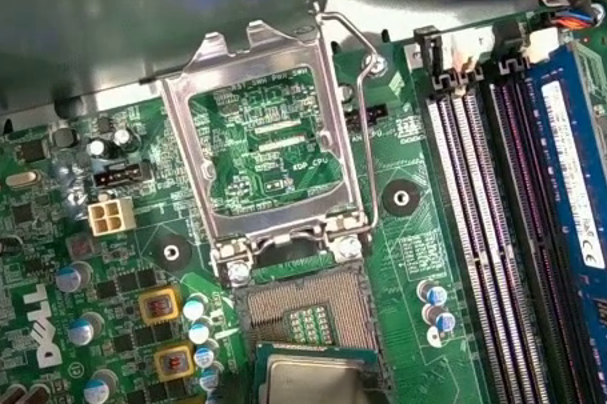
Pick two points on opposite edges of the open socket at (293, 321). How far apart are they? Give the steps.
Physical span ≈ 4.1 cm
Endpoints: (244, 331), (372, 306)
Span in pixels = √((372 - 244)² + (331 - 306)²) = 130 px
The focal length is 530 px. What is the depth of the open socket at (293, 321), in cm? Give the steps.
Depth = focal length × physical span / span in pixels = 530 × 4.1 / 130 = 16.7 cm
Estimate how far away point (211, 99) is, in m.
0.169
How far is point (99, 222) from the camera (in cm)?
15.8
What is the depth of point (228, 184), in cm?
16.9
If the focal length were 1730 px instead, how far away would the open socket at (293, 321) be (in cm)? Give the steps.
Depth = focal length × physical span / span in pixels = 1730 × 4.1 / 130 = 54.6 cm
